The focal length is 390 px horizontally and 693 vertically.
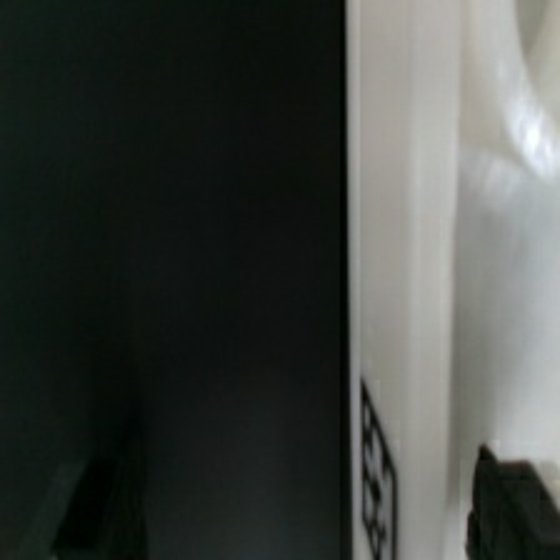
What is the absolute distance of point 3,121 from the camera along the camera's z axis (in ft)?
0.271

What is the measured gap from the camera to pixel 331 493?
0.345ft
